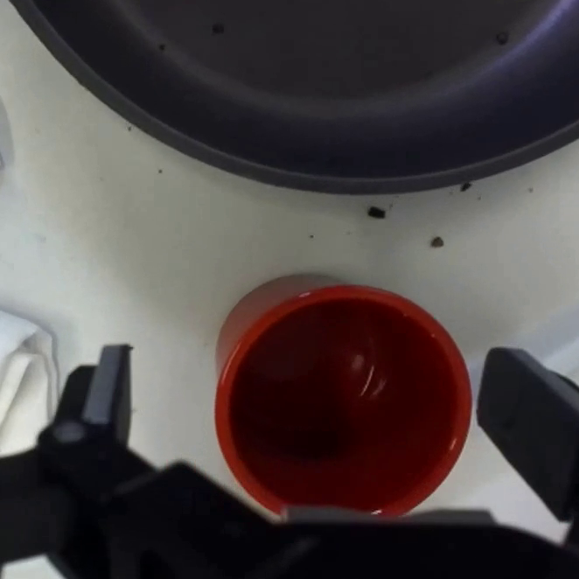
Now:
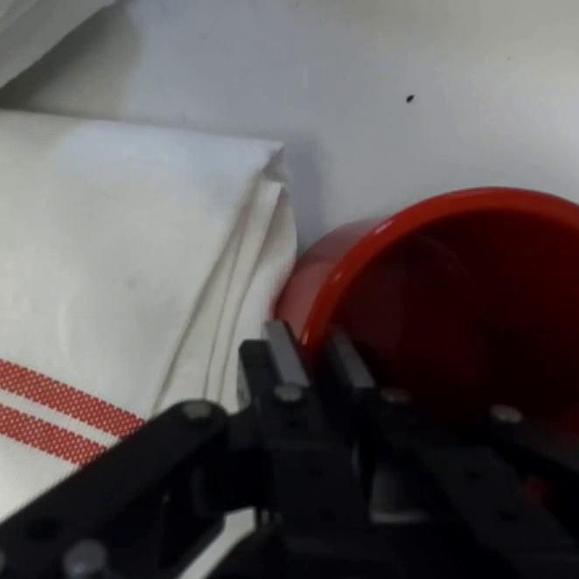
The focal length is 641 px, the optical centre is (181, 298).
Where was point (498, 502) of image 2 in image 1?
on the gripper
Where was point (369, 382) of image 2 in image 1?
on the gripper
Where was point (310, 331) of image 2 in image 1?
on the gripper
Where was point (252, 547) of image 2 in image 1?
on the gripper
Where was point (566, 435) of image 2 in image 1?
on the gripper
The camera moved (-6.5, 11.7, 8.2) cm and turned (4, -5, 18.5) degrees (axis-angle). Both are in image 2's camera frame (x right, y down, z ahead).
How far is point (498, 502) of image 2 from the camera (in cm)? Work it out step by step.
In image 1: it moves with the camera, so can't triangulate
Estimated depth ≈ 9.3 cm
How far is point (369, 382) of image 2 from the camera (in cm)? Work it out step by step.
In image 1: it moves with the camera, so can't triangulate
Estimated depth ≈ 13.7 cm
